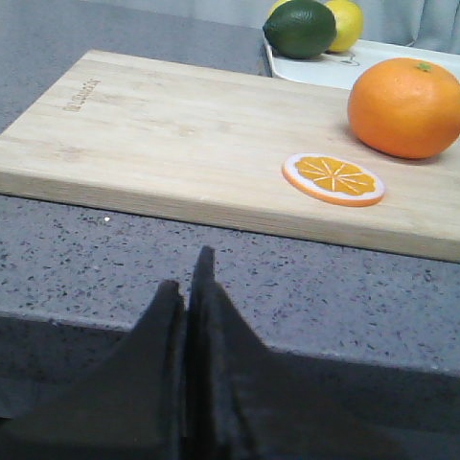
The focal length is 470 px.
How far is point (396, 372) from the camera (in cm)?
18.4
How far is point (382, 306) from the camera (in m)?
0.212
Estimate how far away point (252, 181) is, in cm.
26.4
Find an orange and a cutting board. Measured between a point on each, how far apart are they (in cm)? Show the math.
Orange: pixel (408, 105), depth ≈ 29.7 cm
Cutting board: pixel (131, 134), depth ≈ 29.6 cm
Difference in the image plane ≈ 17.5 cm
Depth difference = 29.7 − 29.6 = 0.1 cm
Total distance = √(difference in the image plane² + depth difference²) = √(17.5² + 0.1²) = 17.5 cm
